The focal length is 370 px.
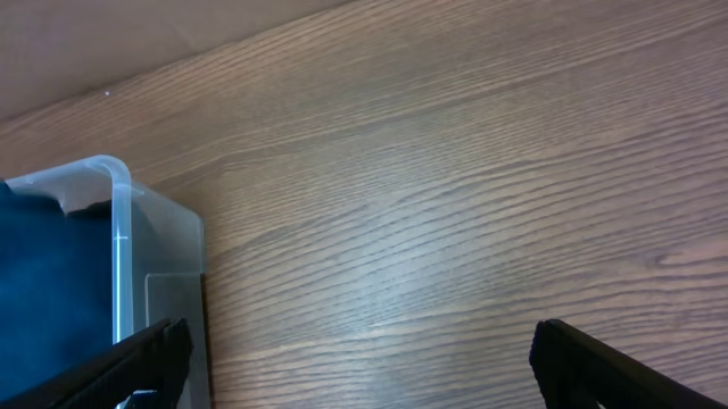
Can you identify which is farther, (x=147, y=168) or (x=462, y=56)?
(x=147, y=168)

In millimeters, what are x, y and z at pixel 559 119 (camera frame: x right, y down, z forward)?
(203, -85, 376)

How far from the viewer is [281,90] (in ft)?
1.453

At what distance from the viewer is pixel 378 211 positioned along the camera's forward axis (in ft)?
1.273

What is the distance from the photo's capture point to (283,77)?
447 millimetres

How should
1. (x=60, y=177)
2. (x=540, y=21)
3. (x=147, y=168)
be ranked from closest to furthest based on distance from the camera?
(x=60, y=177), (x=540, y=21), (x=147, y=168)

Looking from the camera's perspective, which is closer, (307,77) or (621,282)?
(621,282)

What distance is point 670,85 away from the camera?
1.195 ft

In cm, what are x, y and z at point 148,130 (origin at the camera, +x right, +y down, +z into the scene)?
(-26.9, -9.3, 46.5)

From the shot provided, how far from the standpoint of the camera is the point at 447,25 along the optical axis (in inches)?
16.67

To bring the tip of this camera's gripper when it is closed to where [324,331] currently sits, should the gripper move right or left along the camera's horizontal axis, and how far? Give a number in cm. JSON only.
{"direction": "left", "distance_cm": 3.6}

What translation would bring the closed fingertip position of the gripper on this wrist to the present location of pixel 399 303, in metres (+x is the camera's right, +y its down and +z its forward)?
(0.039, 0.064, 0.268)

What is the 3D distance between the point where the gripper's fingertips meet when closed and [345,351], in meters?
0.290

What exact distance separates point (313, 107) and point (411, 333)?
10.61 inches

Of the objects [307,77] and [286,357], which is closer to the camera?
[286,357]

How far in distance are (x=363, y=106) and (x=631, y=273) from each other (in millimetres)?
312

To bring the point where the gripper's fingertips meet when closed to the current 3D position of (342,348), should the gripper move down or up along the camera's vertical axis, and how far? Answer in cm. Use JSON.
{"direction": "down", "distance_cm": 10.8}

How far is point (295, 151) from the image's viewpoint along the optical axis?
16.57 inches

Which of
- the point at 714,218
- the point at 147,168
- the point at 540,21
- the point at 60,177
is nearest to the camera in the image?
the point at 60,177

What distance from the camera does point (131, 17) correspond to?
0.412 meters

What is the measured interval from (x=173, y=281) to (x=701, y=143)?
516 millimetres

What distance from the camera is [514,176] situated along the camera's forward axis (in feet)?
1.218

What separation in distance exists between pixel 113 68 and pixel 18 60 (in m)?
0.093

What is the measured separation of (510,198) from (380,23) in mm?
255

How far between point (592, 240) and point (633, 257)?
3.7cm

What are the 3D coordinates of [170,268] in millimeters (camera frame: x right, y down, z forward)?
(-178, 61, 342)

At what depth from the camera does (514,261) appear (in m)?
0.353
